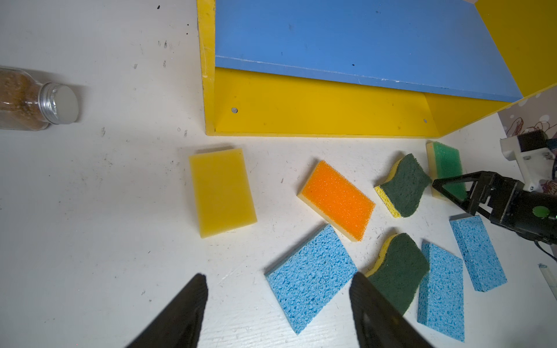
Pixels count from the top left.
Prompt: What would you say the width of the yellow foam sponge block seen at (219, 174) is (inches)?
Response: 2.7 inches

Prompt: Checking: how far is the yellow foam sponge block seen at (219, 174) from my camera right now (inches)?
Response: 10.1 inches

Prompt: Whats the length of the yellow foam sponge block seen at (219, 174)
(Unit: inches)
Response: 3.8 inches

